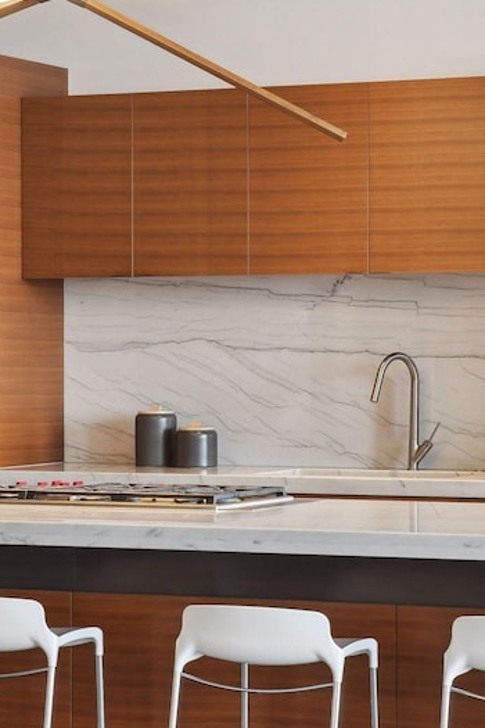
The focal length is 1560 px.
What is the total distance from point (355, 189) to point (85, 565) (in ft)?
6.97

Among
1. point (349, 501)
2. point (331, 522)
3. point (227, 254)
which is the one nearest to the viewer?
point (331, 522)

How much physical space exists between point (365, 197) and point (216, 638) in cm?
258

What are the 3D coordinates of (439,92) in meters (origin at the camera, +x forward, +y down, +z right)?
(5.82, -1.02, 0.74)

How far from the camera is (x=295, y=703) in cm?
421

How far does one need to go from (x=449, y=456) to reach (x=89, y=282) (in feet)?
5.67

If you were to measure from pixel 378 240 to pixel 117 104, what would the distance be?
4.03ft

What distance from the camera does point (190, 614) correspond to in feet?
12.4

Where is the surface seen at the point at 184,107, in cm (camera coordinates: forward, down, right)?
(617, -101, -23)

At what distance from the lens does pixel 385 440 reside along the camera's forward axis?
20.6 feet

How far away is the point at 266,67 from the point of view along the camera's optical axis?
21.0ft

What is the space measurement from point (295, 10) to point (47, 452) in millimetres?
2103

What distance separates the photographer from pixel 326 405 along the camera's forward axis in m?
6.36

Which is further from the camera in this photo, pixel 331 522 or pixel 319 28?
pixel 319 28

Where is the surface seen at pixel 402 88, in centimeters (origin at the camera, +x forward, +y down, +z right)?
(586, -104, 60)

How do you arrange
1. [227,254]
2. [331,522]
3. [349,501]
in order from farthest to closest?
[227,254]
[349,501]
[331,522]

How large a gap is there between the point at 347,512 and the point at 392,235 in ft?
5.90

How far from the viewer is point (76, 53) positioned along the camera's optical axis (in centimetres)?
668

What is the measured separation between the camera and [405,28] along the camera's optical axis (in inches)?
245

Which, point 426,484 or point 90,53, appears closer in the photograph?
point 426,484

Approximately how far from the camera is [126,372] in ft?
21.8

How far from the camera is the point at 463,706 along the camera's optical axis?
4076 millimetres
